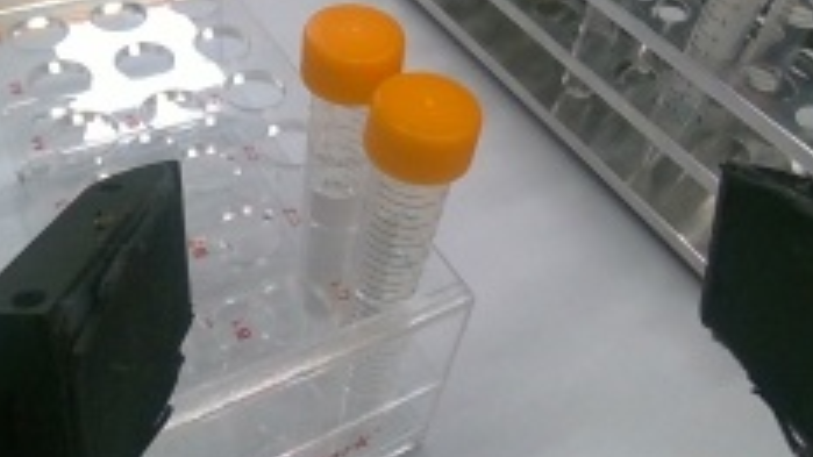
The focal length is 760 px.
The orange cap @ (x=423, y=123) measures 2.0 cm across.
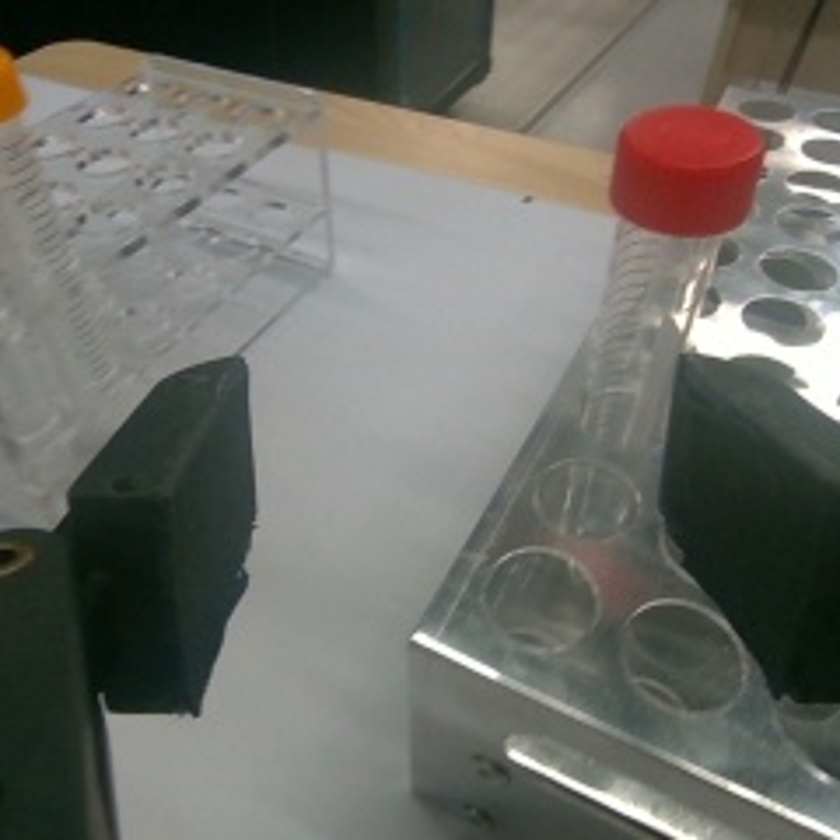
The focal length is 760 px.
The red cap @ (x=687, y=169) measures 2.0 cm across.
